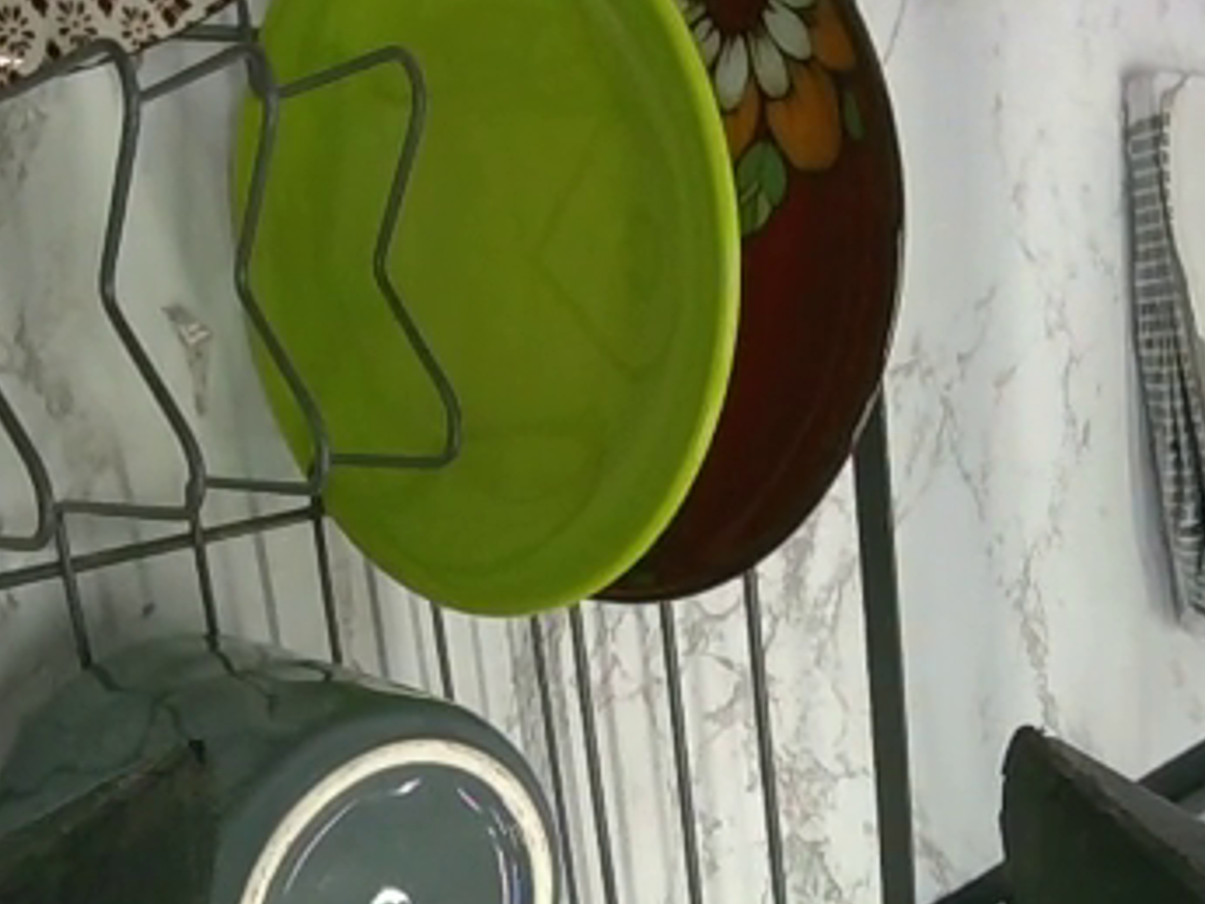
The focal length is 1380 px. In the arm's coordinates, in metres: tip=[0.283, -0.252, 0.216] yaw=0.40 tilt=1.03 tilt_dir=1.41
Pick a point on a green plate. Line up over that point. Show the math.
Green plate: at (567, 249)
Going straight down, the gripper lands at: (5, 645)
Error right in the picture ~ 0.070 m
Error up in the picture ~ 0.078 m
Picture right, in the arm's axes = (cos(yaw), sin(yaw)) = (cos(0.40), sin(0.40)) = (0.921, 0.389)
Picture up, in the arm's axes = (-sin(yaw), cos(yaw)) = (-0.389, 0.921)
Move = error right * picture right + error up * picture up = 0.070 * (0.921, 0.389) + 0.078 * (-0.389, 0.921) = (0.034, 0.099) m
Target = tip + move = (0.283, -0.252) + (0.034, 0.099) = (0.317, -0.153) m
Distance to move = sqrt(0.034**2 + 0.099**2) = 0.105 m
Lined up already (within 0.02 m)? 0.105 >= 0.02, so no
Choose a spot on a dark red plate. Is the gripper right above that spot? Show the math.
Dark red plate: at (791, 57)
Going straight down, the gripper lands at: (5, 645)
Error right in the picture ~ 0.105 m
Error up in the picture ~ 0.115 m
Picture right, in the arm's axes = (cos(yaw), sin(yaw)) = (cos(0.40), sin(0.40)) = (0.921, 0.389)
Picture up, in the arm's axes = (-sin(yaw), cos(yaw)) = (-0.389, 0.921)
Move = error right * picture right + error up * picture up = 0.105 * (0.921, 0.389) + 0.115 * (-0.389, 0.921) = (0.052, 0.147) m
Target = tip + move = (0.283, -0.252) + (0.052, 0.147) = (0.335, -0.105) m
Distance to move = sqrt(0.052**2 + 0.147**2) = 0.156 m
Lined up (within 0.02 m)? 0.156 >= 0.02, so no
